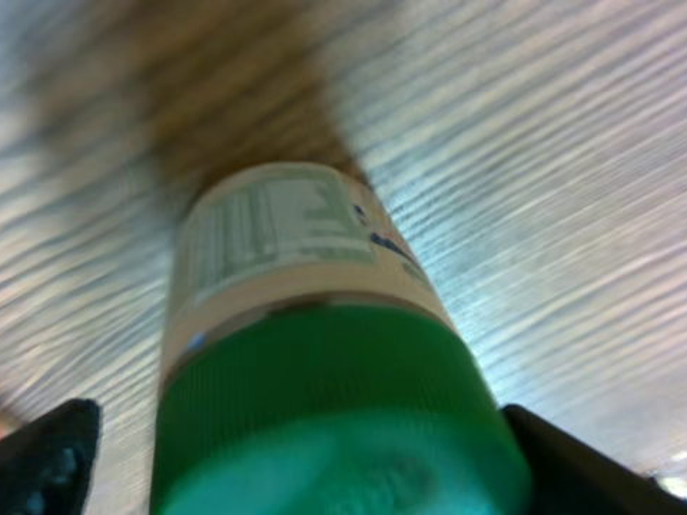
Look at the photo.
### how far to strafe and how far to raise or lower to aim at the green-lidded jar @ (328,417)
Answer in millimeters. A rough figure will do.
5 mm to the right, then 24 mm up

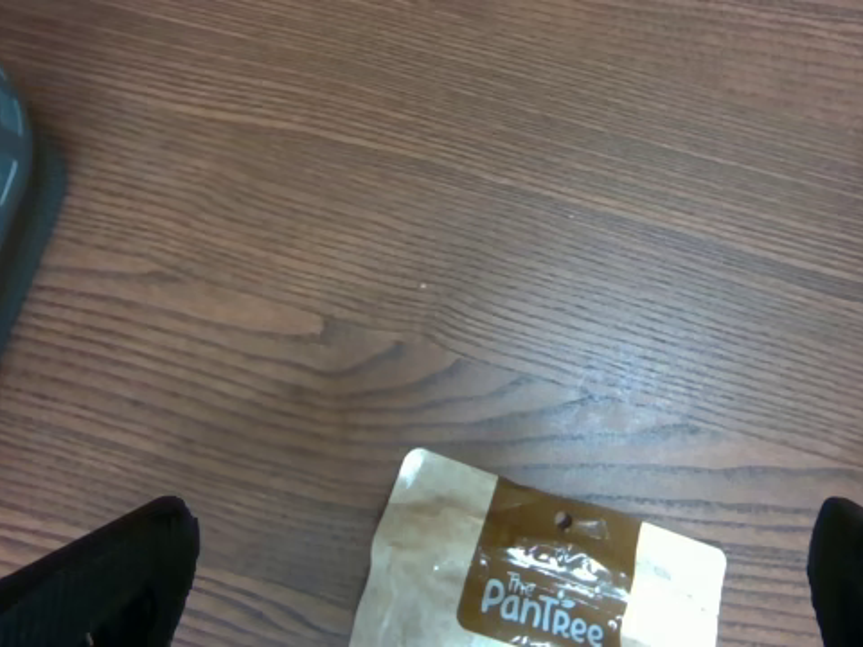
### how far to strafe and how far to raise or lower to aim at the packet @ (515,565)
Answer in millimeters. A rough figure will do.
10 mm to the right, then 130 mm down

